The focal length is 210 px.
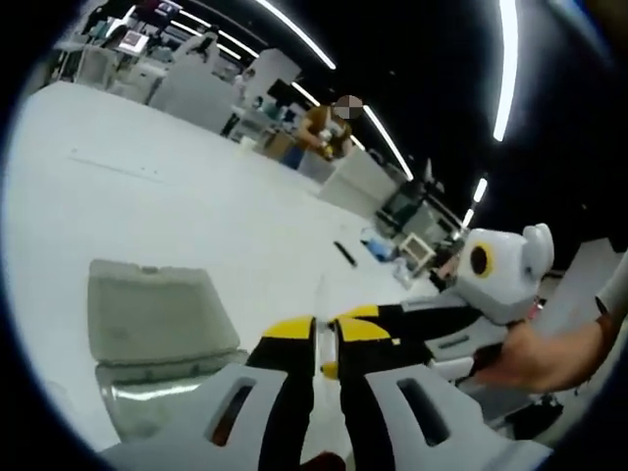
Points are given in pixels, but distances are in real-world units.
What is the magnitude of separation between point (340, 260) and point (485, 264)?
1.792ft

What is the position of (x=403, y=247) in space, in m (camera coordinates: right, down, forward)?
(0.469, 0.116, 1.145)

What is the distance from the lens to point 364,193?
1412 mm

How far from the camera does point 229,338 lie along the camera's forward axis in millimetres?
190

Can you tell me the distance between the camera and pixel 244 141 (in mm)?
859

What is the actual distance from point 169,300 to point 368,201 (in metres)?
1.466

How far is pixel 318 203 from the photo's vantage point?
3.513 feet

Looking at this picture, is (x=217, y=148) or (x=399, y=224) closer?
(x=217, y=148)

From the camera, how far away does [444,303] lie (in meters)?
0.153

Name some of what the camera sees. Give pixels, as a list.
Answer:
- person [327,132]
- divider [321,304]

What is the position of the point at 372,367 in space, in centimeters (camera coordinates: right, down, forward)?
(1.8, 5.0, 6.1)

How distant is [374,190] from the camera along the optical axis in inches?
57.84

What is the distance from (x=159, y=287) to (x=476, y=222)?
5.908 metres

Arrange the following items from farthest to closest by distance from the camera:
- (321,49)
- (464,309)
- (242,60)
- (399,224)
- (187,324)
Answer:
(242,60)
(321,49)
(399,224)
(187,324)
(464,309)

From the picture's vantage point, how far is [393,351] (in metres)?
0.068

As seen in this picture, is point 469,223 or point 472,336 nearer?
point 472,336

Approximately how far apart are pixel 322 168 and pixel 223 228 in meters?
1.254

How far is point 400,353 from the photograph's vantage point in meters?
0.066
